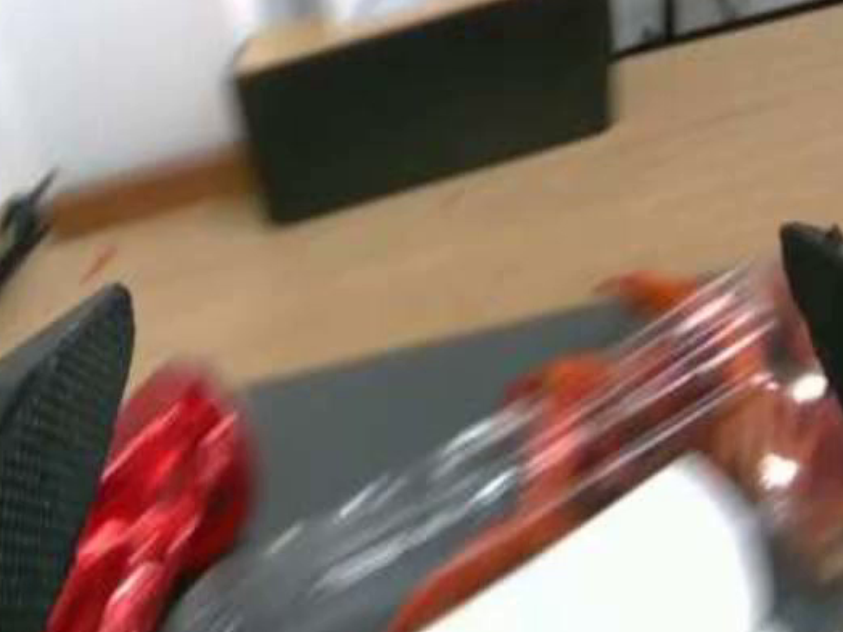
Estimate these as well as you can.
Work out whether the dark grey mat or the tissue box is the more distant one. tissue box
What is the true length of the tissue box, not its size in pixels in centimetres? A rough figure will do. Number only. 24
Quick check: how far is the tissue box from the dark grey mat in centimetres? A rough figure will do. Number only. 20
